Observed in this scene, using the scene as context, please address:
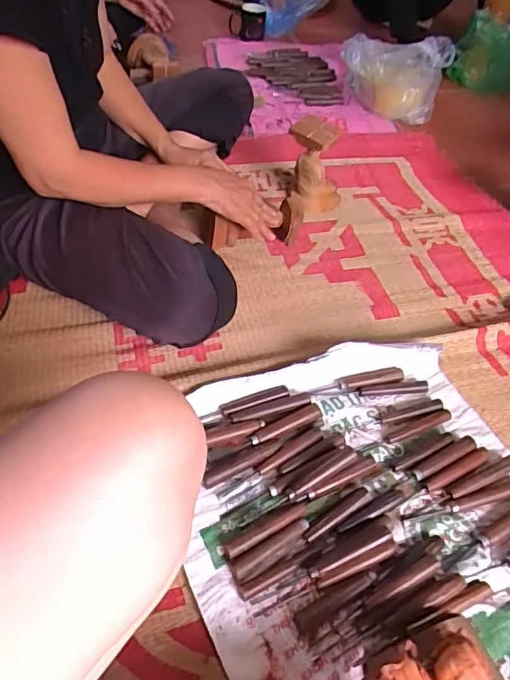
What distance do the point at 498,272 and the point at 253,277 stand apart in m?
0.49

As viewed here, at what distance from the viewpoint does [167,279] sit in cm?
67.8

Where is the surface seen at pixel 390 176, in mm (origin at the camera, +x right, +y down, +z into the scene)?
(327, -396, 1204)

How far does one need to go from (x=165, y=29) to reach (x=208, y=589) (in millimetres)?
1528

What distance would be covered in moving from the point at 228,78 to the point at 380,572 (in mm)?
962

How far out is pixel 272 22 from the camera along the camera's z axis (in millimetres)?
1697

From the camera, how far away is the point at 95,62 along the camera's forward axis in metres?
0.78

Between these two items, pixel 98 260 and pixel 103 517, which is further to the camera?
pixel 98 260

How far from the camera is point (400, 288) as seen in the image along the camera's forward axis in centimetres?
93.6

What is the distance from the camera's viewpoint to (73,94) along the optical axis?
2.602 feet

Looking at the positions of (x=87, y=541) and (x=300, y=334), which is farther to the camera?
(x=300, y=334)

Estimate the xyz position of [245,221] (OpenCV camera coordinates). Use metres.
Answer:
(-0.016, -0.208, 0.874)

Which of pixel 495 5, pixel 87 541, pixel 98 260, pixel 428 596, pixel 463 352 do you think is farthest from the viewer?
pixel 495 5

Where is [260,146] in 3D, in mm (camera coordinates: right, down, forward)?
(14, -503, 1292)

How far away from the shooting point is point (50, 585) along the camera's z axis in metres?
0.28

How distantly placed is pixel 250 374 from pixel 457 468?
0.32 meters

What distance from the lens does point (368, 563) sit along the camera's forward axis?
1.926 feet

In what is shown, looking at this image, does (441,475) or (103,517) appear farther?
(441,475)

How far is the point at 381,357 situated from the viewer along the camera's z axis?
77.1cm

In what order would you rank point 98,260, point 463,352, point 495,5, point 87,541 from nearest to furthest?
1. point 87,541
2. point 98,260
3. point 463,352
4. point 495,5

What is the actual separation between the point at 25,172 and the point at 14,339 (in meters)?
0.25

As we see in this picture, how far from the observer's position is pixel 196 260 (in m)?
0.68

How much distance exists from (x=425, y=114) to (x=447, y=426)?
3.351 feet
